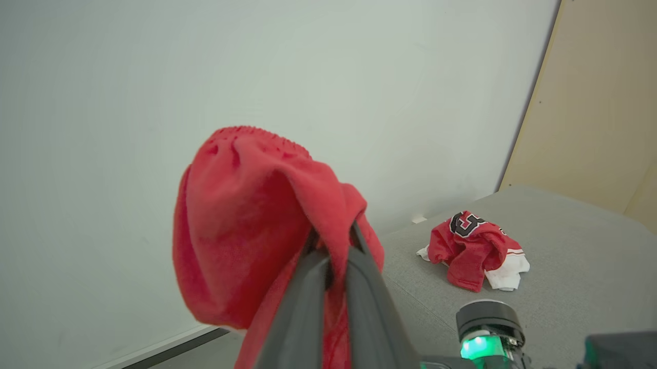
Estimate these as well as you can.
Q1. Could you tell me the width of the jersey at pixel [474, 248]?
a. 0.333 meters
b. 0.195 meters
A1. b

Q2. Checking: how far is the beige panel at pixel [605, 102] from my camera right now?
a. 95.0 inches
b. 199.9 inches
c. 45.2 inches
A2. c

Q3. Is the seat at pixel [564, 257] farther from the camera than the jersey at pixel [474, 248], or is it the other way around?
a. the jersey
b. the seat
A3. b

